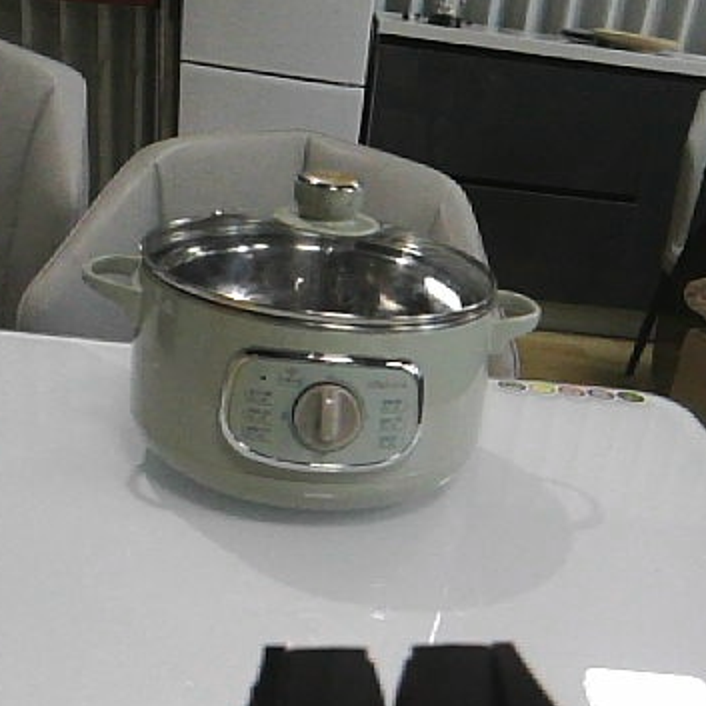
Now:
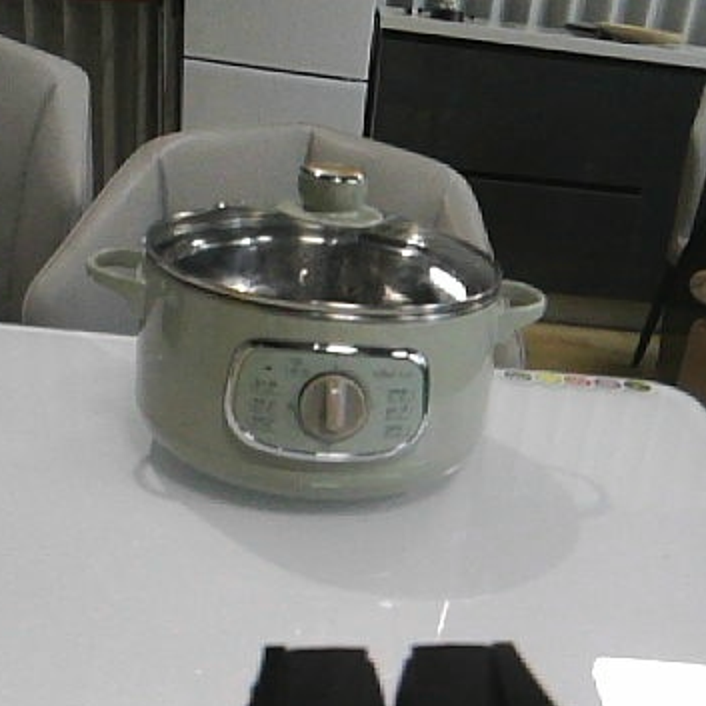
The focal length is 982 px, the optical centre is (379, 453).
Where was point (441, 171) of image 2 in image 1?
[436, 178]
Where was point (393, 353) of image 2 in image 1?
[387, 363]
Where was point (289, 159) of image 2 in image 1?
[285, 165]
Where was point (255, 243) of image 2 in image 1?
[251, 250]
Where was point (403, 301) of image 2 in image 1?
[397, 310]
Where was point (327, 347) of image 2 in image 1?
[321, 356]
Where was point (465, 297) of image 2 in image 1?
[459, 307]
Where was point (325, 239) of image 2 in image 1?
[321, 247]
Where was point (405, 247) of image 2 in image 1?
[400, 255]
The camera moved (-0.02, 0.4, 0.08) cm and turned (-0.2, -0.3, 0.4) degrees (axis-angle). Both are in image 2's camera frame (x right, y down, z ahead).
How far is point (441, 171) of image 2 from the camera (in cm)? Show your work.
Same point in image 1: (436, 178)
Lens distortion: small
Without the rotation = (436, 178) rotated by (0.2, 0.3, -0.4) degrees = (439, 174)
Shift in y = 174 - 171 = 3 px, too small to triangulate
Depth by eye ≈ 102.1 cm
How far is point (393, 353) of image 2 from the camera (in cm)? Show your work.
Same point in image 1: (387, 363)
Lens distortion: small
Without the rotation = (387, 363) rotated by (0.2, 0.3, -0.4) degrees = (392, 359)
Shift in y = 359 - 353 = 6 px, too small to triangulate
Depth by eye ≈ 57.5 cm
